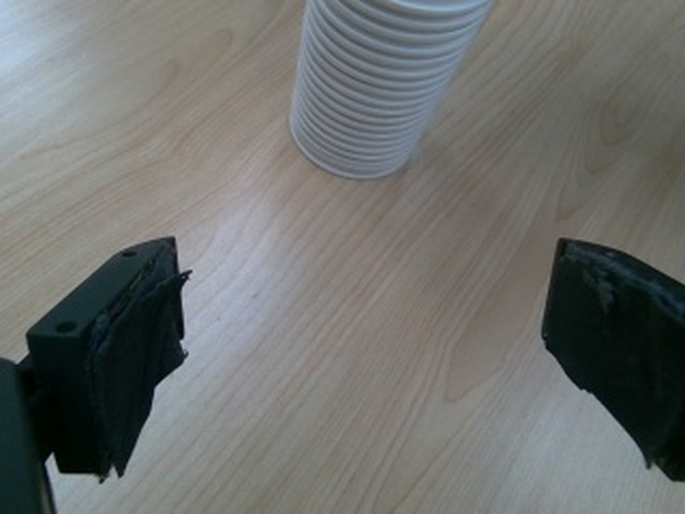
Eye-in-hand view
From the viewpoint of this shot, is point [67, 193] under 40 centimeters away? yes
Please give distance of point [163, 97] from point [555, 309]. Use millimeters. approximately 232 millimeters
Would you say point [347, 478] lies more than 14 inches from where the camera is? no
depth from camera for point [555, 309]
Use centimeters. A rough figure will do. approximately 8 centimeters
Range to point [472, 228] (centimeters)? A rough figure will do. approximately 25 centimeters
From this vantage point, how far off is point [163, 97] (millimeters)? approximately 247 millimeters
